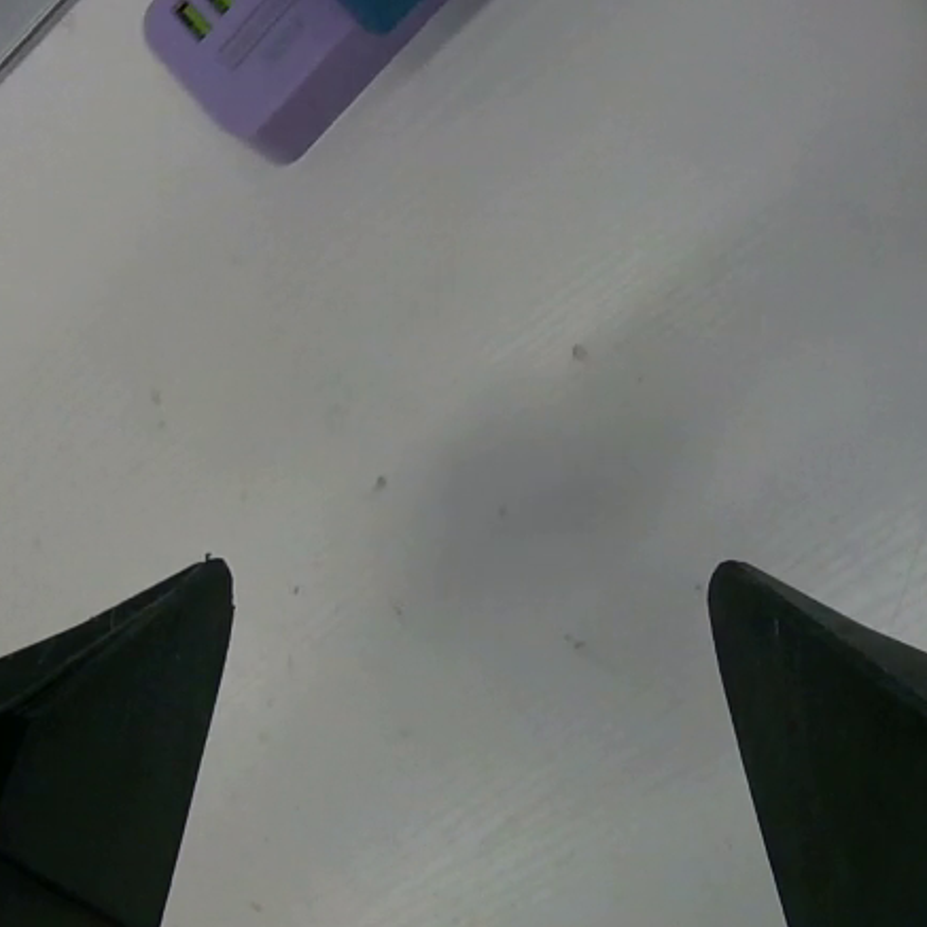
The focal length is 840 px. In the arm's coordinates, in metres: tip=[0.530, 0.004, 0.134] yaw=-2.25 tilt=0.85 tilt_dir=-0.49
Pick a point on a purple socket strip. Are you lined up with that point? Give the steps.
Purple socket strip: pixel (255, 37)
Spot straight below the gripper: (549, 524)
Error right in the image ≈ -0.083 m
Error up in the image ≈ 0.144 m
Image right, in the arm's axes = (cos(yaw), sin(yaw)) = (cos(-2.25), sin(-2.25)) = (-0.628, -0.778)
Image up, in the arm's axes = (-sin(yaw), cos(yaw)) = (0.778, -0.628)
Move = error right × image right + error up × image up = -0.083 × (-0.628, -0.778) + 0.144 × (0.778, -0.628) = (0.164, -0.026) m
Goal = tip + move = (0.530, 0.004) + (0.164, -0.026) = (0.694, -0.022) m
Distance to move = √(0.164² + (-0.026)²) = 0.166 m
Lined up (within 0.02 m)? 0.166 ≥ 0.02, so no
